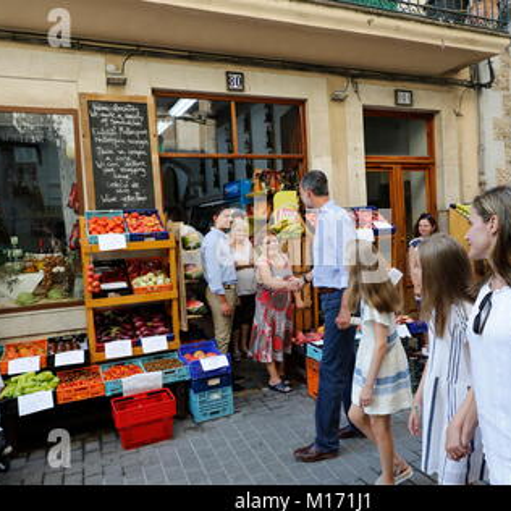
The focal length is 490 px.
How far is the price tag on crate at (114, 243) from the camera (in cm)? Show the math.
Endpoints: (97, 243), (127, 241)
Real size ~ 29.0 cm
Size in pixels = sqrt((127 - 97)**2 + (243 - 241)**2) = 30 px
Distance = focal length * real size / size in pixels = 490 * 29.0 / 30 = 473.7 cm
